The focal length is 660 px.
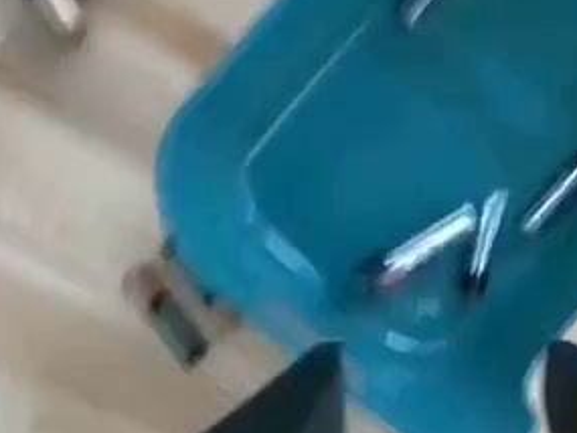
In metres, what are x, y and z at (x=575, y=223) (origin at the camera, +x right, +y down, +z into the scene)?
(0.121, 0.003, 0.263)

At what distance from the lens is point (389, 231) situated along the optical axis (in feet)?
0.88

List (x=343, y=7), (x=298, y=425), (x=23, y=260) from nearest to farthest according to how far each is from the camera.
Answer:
(x=298, y=425), (x=343, y=7), (x=23, y=260)

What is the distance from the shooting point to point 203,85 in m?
0.19

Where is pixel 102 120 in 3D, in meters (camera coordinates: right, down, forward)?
(-0.069, -0.036, 0.265)

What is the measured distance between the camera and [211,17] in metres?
0.27

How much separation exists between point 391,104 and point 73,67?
12.2 centimetres

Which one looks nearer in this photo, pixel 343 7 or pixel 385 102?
pixel 343 7

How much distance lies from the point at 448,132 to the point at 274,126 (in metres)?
0.07

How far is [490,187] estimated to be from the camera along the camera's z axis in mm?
270

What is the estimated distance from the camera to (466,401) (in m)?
0.24

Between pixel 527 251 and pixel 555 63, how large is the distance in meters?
0.08

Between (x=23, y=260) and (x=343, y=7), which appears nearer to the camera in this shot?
(x=343, y=7)

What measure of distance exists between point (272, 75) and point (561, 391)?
163 mm

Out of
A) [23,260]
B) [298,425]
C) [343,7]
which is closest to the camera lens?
[298,425]

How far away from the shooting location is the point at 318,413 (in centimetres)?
8.0

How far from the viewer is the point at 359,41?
10.48 inches

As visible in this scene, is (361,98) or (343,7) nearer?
(343,7)

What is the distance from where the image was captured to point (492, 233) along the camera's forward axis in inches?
10.59

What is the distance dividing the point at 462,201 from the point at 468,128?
30 millimetres

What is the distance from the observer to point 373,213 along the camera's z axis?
0.27 m

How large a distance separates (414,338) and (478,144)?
86 millimetres

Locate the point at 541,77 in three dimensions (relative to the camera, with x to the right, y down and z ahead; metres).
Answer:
(0.107, -0.059, 0.269)
